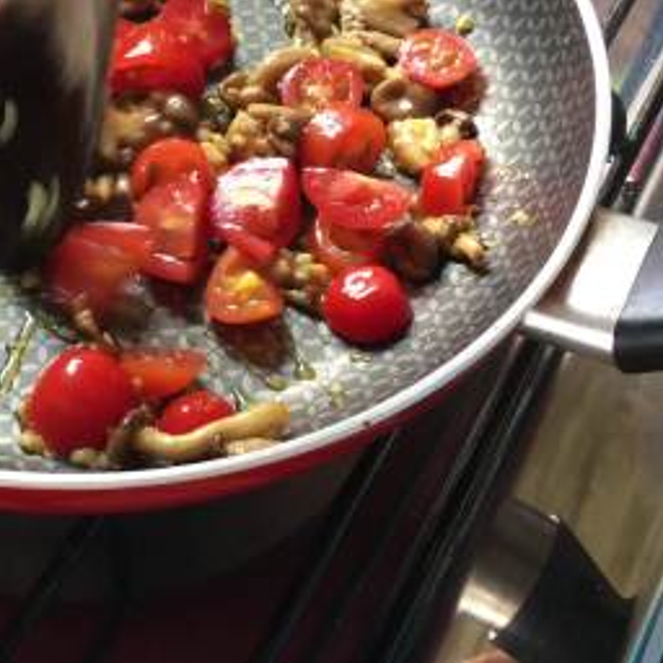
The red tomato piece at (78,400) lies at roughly 57.8 centimeters from the camera.
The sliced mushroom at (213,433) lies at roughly 56.9 centimeters from the camera.
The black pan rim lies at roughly 52.6 centimeters from the camera.
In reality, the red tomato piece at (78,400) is 2.5 centimeters wide.
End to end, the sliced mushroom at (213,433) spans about 4.0 centimeters.
